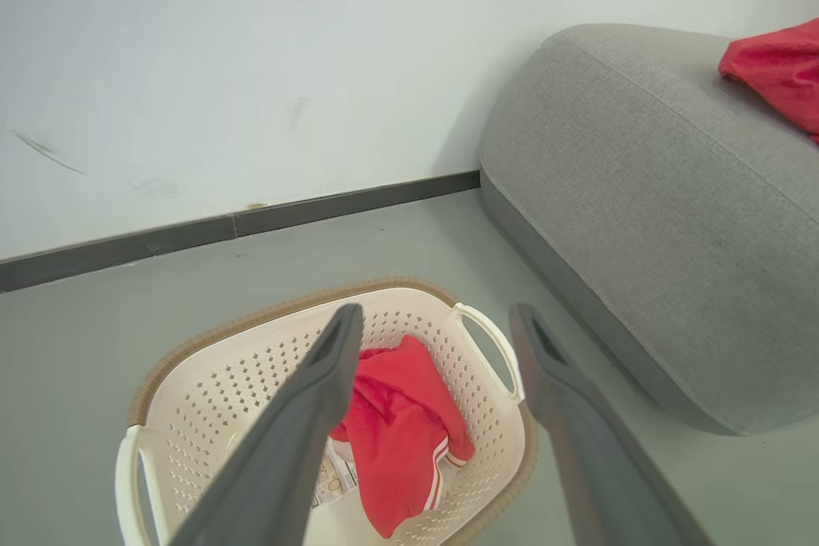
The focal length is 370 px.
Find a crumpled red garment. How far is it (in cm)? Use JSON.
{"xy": [399, 432], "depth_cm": 34.2}
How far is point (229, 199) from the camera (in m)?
0.505
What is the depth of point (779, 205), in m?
0.328
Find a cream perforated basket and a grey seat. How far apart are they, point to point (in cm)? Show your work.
Cream perforated basket: pixel (208, 371), depth ≈ 31.4 cm
Grey seat: pixel (686, 221), depth ≈ 37.8 cm
Difference across the image ≈ 47.1 cm
Depth difference = 37.8 - 31.4 = 6.4 cm
Distance = sqrt(difference across the image^2 + depth difference^2) = sqrt(47.1^2 + 6.4^2) = 47.5 cm
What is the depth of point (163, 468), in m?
0.260
